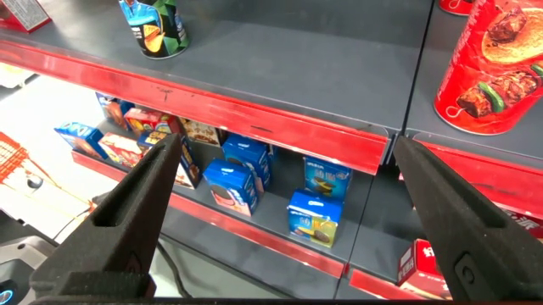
Looking at the picture, what's the actual width of the blue boxes (inches)? Around 3.9 in.
I'd like the distance from the camera to the blue boxes. Measure in inches. Around 21.0 in.
Distance, the red shelf lip to the blue boxes (inches)? Around 11.2 in.
